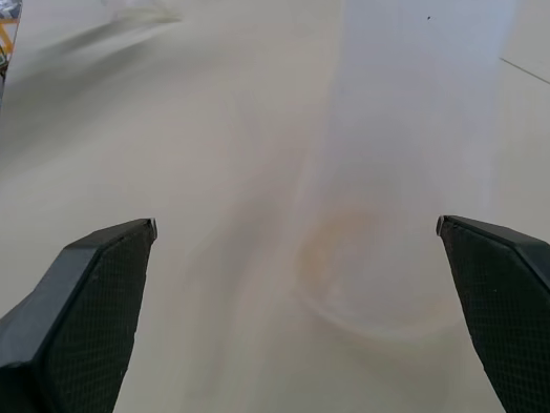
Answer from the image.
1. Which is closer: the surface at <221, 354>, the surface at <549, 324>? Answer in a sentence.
The surface at <549, 324> is the nearer one.
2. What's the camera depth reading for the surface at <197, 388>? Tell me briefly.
Maybe 6 inches.
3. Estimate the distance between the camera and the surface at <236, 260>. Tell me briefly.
Approximately 8 inches.
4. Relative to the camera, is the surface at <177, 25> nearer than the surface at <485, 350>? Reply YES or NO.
NO
